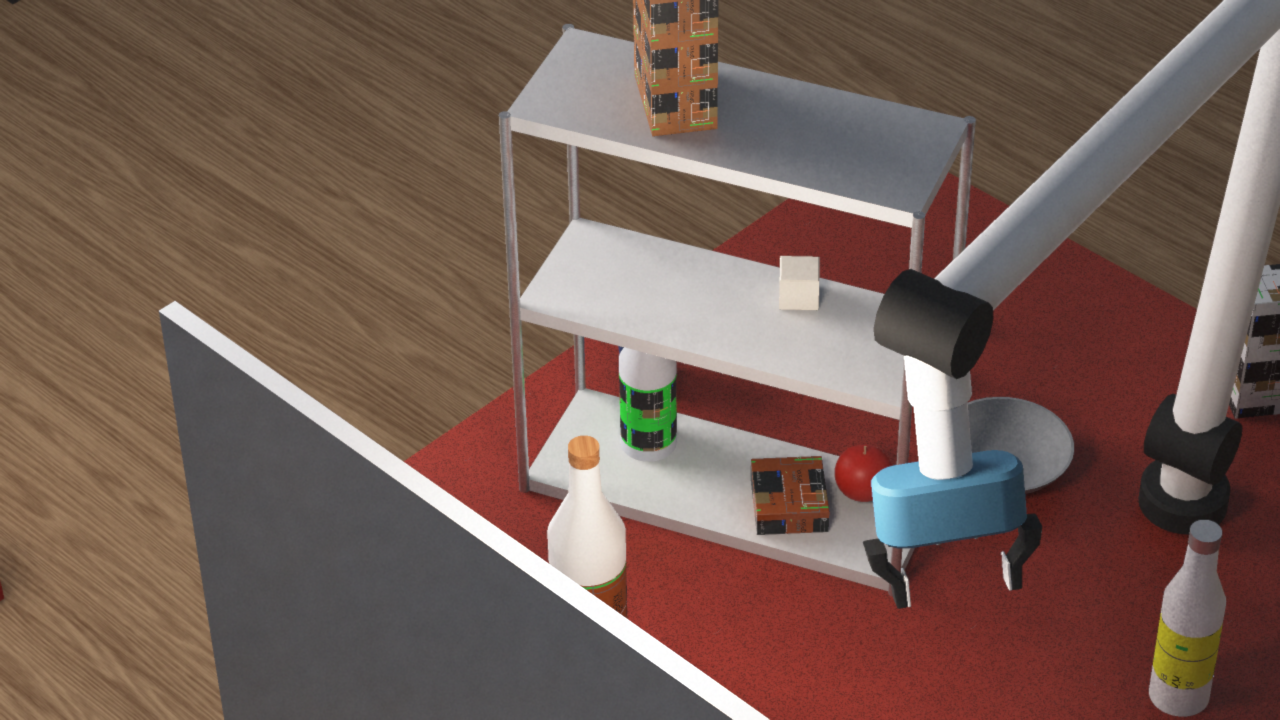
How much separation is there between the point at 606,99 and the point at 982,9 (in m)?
2.686

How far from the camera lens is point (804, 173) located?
2.763m

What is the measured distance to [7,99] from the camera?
5.254 metres

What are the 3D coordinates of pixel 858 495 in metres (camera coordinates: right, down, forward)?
(0.230, 0.143, 3.100)

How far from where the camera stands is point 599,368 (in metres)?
3.315

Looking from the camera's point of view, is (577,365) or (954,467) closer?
(954,467)

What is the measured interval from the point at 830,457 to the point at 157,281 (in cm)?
198.6

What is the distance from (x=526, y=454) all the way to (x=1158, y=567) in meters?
0.675

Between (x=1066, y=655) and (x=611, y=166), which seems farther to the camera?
(x=611, y=166)

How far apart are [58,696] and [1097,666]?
70.39 inches

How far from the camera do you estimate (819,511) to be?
3074 mm

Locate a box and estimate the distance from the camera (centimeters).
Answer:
(789, 495), 309.2 centimeters

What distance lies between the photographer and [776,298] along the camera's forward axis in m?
3.003

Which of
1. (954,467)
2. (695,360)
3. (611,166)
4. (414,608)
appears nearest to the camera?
(954,467)

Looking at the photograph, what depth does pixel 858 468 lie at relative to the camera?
3.091 meters

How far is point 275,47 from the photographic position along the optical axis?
5.362 metres

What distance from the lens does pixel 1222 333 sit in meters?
2.974

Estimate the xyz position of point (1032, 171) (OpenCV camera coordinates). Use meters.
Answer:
(0.675, -0.324, 5.067)
